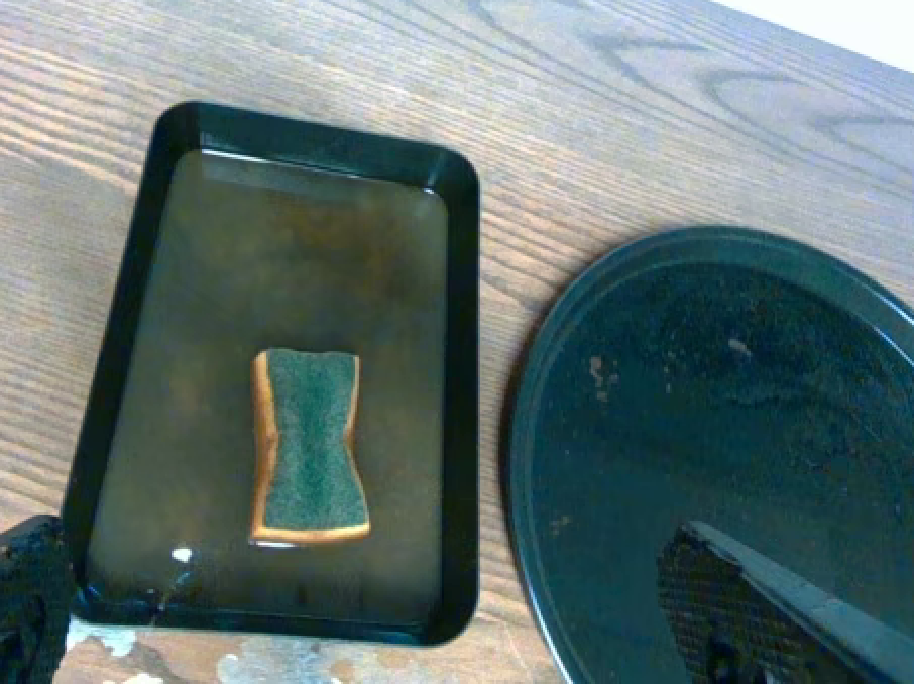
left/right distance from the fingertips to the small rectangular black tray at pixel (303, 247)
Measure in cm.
3.8 cm to the left.

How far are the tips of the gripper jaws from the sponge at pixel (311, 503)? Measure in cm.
~21.8 cm.

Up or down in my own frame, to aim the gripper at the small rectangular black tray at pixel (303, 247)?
Down.

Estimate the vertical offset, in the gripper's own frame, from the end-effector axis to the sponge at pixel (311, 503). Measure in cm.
13.8 cm down.

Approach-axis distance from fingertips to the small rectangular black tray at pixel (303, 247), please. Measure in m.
~0.297 m.

